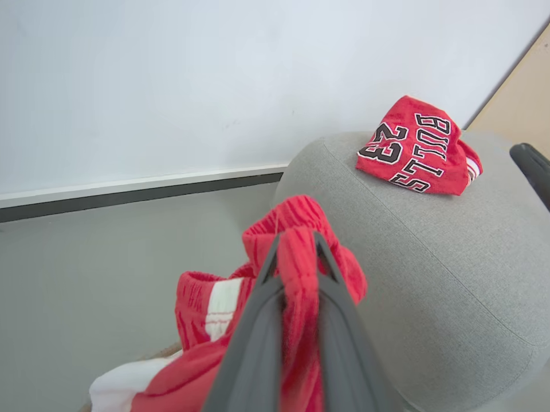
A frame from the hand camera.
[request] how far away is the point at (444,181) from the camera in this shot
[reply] Roughly 46.5 cm
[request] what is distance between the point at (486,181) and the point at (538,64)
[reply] Roughly 129.5 cm
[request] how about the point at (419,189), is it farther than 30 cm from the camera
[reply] Yes
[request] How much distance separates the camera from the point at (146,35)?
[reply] Roughly 50.2 cm
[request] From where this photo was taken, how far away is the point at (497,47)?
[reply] Roughly 114.5 cm
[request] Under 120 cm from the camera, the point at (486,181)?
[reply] Yes
